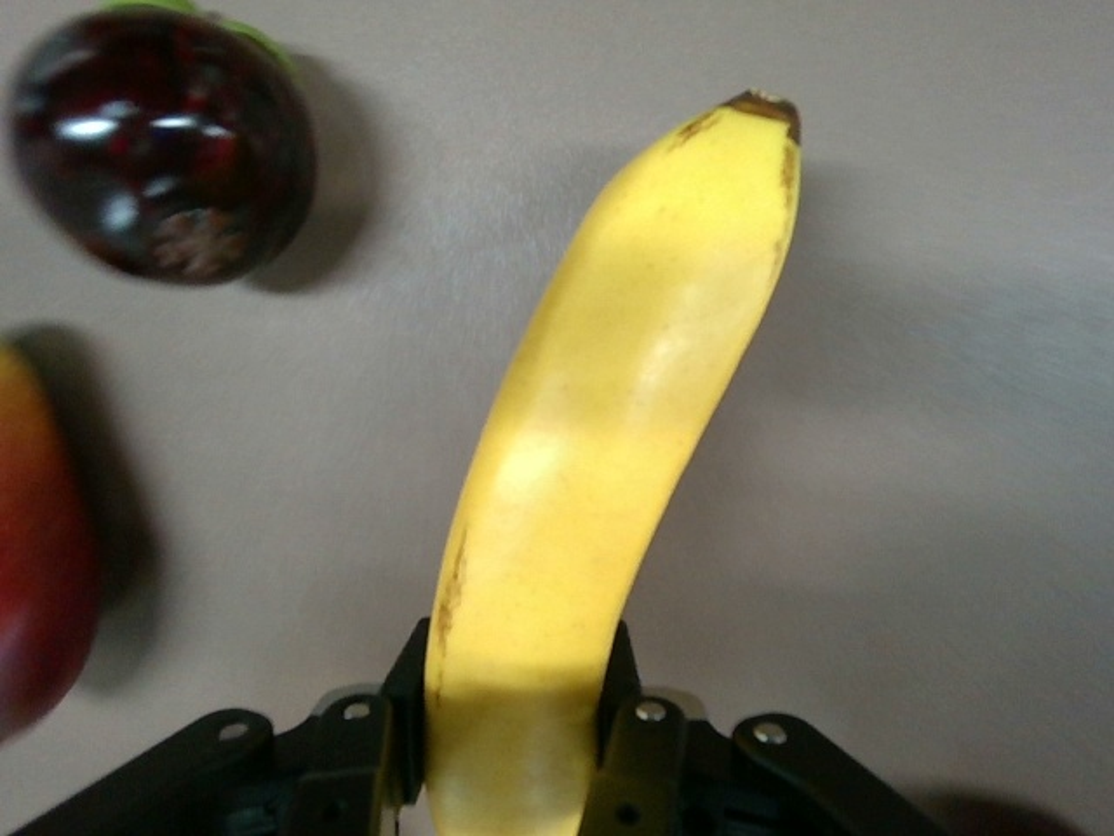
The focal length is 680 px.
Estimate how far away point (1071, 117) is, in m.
0.148
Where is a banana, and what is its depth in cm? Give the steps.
Location: (648, 314)
Edge pixels: (487, 422), (672, 489)
Apparent size = sqrt((672 - 487)^2 + (489 - 422)^2) = 197 px
Real size: about 3.4 cm
Depth = focal length * real size / apparent size = 680 * 3.4 / 197 = 11.7 cm
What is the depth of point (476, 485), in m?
0.117
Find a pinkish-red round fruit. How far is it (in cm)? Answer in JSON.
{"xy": [164, 131], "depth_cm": 12.9}
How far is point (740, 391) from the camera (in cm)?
17.1
